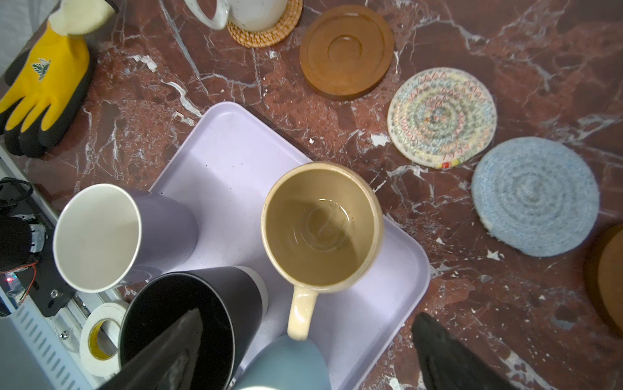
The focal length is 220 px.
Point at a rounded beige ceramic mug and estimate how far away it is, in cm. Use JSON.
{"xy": [321, 213], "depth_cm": 23.2}
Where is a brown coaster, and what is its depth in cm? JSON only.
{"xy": [347, 46], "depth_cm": 26.3}
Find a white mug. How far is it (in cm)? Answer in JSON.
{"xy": [254, 15], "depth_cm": 25.3}
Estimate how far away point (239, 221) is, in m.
0.260
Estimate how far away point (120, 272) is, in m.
0.209
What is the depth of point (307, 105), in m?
0.269
